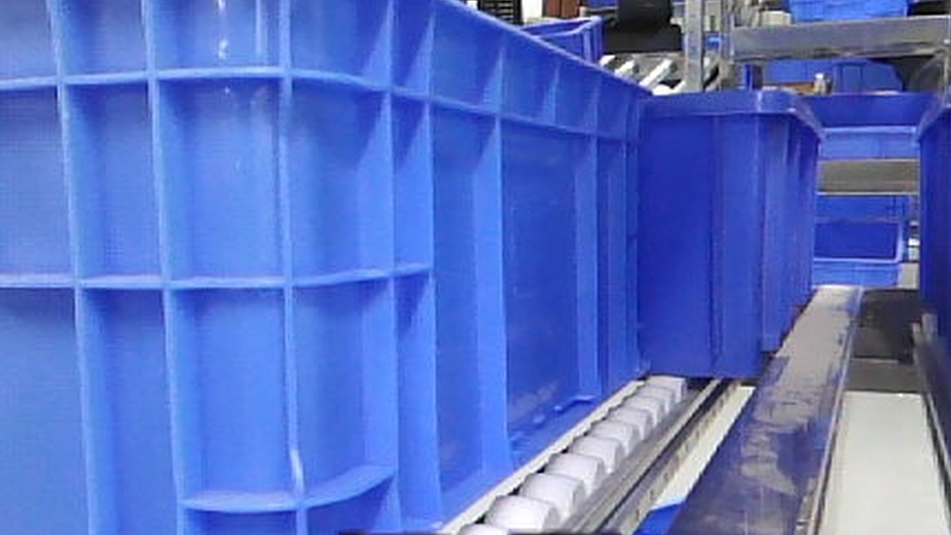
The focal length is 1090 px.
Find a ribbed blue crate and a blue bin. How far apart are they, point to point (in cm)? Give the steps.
Ribbed blue crate: at (140, 224), depth ≈ 28.0 cm
Blue bin: at (726, 158), depth ≈ 63.6 cm
Difference across the image ≈ 24.1 cm
Depth difference = 63.6 − 28.0 = 35.6 cm
Distance = √(difference across the image² + depth difference²) = √(24.1² + 35.6²) = 43.0 cm
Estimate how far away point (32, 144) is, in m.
0.288
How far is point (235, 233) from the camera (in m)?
0.273
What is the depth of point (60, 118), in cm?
28.3
